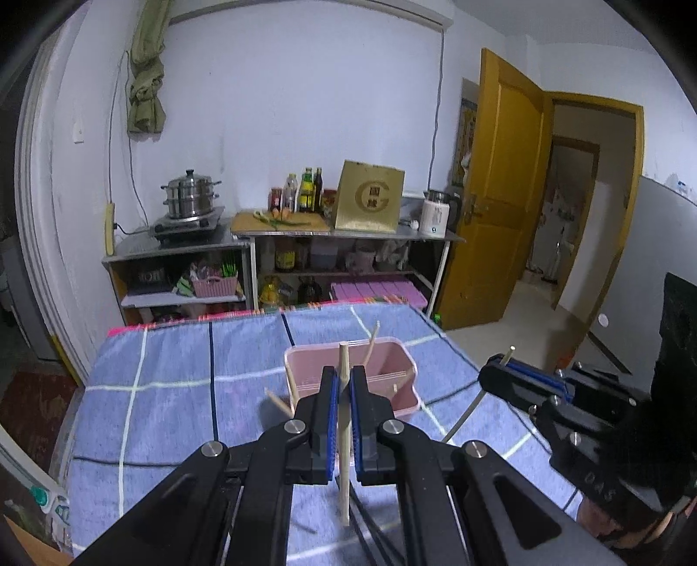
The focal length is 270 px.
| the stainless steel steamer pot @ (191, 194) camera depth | 100 cm |
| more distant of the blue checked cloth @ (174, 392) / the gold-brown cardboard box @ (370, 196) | the gold-brown cardboard box |
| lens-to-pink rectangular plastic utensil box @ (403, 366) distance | 33 cm |
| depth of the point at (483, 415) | 40 cm |
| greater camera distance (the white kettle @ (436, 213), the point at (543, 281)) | the point at (543, 281) |
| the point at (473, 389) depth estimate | 45 cm |
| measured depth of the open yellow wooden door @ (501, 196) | 139 cm |
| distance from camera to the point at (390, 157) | 147 cm |
